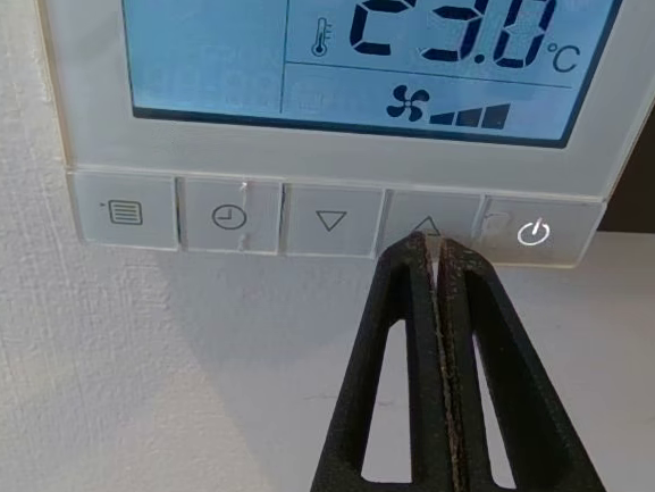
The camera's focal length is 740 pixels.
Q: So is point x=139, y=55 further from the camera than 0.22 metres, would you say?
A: no
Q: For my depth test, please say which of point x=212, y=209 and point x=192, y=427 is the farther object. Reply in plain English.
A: Probably point x=192, y=427.
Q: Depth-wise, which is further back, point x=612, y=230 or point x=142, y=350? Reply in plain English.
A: The farther one is point x=142, y=350.
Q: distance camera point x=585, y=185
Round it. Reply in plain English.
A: I'd say 0.12 metres.
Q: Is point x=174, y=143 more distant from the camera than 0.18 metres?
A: no
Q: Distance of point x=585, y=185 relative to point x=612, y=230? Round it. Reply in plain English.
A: Looks like 0.02 metres.
